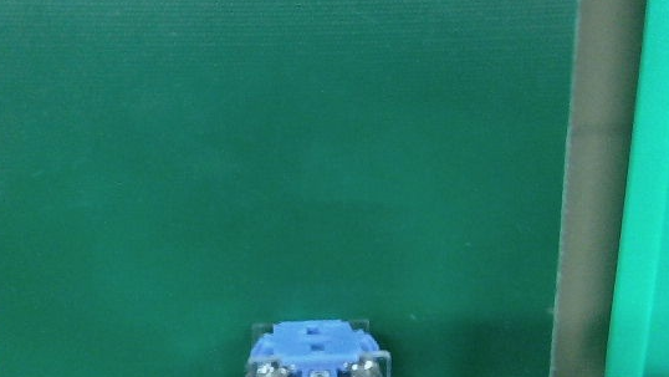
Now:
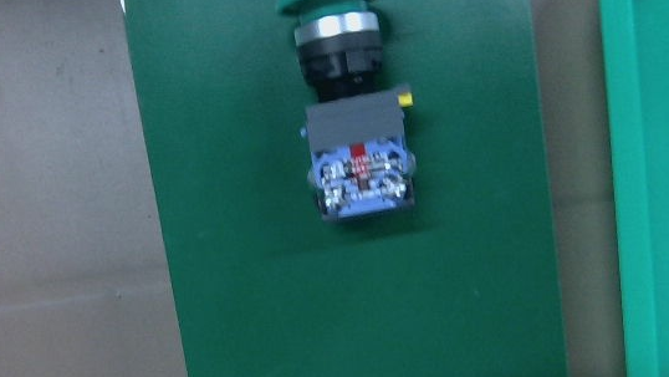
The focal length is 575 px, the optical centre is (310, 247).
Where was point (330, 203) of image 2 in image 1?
moved
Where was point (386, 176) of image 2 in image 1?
moved
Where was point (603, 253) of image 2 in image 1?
[594, 199]
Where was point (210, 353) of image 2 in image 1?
[22, 279]
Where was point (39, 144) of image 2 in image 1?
out of view
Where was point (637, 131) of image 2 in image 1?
out of view
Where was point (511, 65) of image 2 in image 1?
out of view
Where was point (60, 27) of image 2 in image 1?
out of view
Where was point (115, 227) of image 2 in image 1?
out of view
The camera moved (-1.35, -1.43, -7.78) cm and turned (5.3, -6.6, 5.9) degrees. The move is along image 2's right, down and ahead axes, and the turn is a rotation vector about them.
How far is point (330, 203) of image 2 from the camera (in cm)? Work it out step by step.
Same point in image 1: it moved, so can't triangulate
Depth ~ 20.1 cm
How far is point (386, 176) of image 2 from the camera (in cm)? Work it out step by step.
Same point in image 1: it moved, so can't triangulate
Depth ~ 19.9 cm
